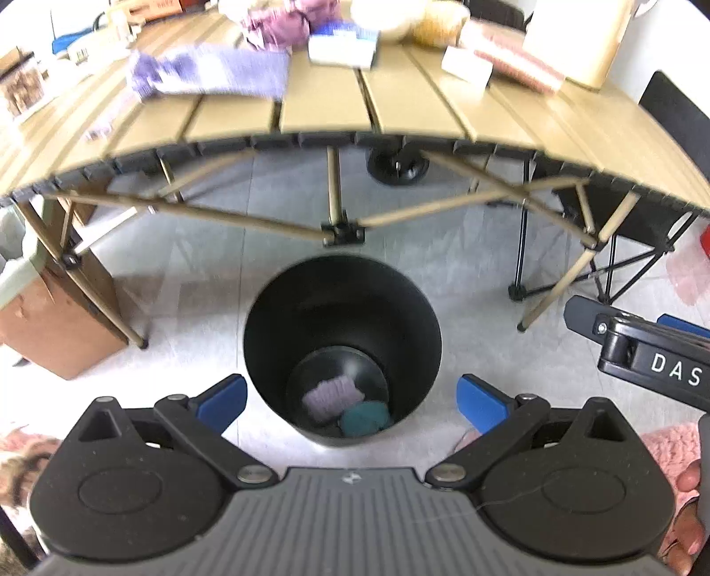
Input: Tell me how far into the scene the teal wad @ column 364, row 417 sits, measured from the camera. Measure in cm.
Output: 52.3 centimetres
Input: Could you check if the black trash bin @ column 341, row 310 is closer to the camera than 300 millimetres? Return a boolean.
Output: False
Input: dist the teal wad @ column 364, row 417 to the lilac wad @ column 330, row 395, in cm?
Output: 6.9 centimetres
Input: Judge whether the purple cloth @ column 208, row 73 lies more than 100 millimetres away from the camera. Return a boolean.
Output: True
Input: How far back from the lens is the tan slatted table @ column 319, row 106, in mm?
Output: 188 millimetres
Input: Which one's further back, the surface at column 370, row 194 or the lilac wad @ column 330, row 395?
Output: The surface at column 370, row 194
